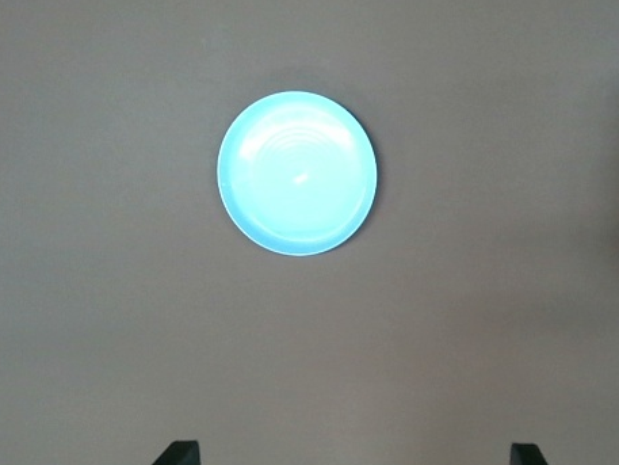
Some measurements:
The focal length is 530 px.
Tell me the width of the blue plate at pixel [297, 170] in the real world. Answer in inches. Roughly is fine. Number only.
7
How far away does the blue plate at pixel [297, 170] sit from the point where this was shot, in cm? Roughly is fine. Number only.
61
